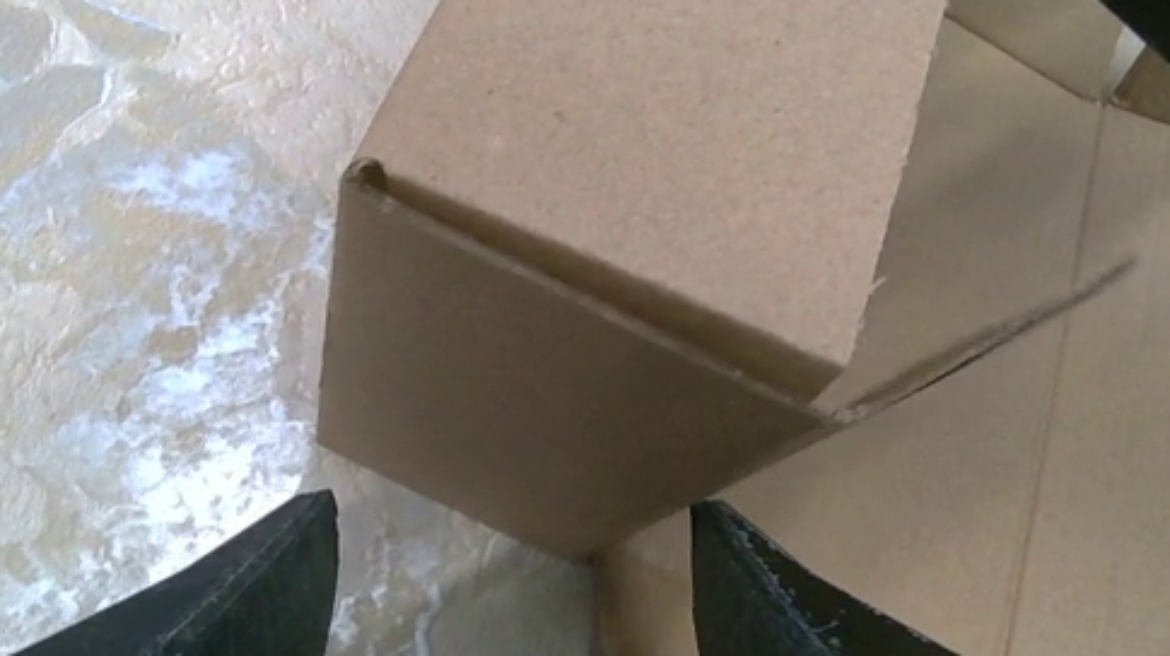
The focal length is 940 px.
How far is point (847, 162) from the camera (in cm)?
9.2
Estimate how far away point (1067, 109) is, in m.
0.246
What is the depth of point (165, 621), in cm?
9.5
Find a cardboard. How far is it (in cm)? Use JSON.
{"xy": [638, 138], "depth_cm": 9.0}
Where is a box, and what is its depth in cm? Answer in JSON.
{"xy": [1050, 512], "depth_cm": 20.3}
